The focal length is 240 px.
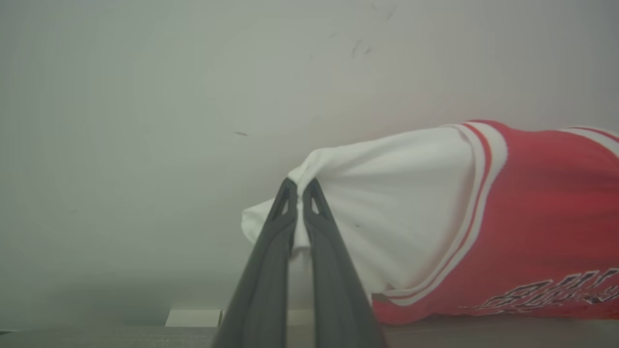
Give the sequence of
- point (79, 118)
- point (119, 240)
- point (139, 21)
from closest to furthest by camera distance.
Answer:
point (139, 21), point (79, 118), point (119, 240)

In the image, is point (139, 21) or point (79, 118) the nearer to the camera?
point (139, 21)

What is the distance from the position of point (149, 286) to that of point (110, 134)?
22.8 cm

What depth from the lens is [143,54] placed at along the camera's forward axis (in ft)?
0.71

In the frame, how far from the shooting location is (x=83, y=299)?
0.34m

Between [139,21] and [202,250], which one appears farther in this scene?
[202,250]

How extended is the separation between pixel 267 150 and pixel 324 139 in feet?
0.21

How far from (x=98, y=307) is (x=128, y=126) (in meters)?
0.31

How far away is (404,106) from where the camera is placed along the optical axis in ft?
0.77

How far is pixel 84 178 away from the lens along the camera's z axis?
0.838 ft

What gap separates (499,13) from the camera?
0.20m

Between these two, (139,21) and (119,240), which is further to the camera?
(119,240)

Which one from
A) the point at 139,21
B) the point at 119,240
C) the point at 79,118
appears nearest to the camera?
the point at 139,21

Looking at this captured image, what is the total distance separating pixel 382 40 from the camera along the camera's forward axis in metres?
0.21

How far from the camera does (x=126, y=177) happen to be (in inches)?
10.59

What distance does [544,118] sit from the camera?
0.24 m

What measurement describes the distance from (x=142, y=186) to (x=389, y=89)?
296 mm

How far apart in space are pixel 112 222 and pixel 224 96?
0.22 metres

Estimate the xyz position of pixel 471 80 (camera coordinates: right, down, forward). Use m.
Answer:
(0.157, -0.081, 0.221)

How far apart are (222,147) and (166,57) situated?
99mm

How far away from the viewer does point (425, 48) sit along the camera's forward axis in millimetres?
210

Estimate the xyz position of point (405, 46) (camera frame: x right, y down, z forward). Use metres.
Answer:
(0.088, -0.107, 0.210)

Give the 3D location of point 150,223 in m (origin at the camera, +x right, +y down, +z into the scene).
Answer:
(-0.198, 0.073, 0.295)
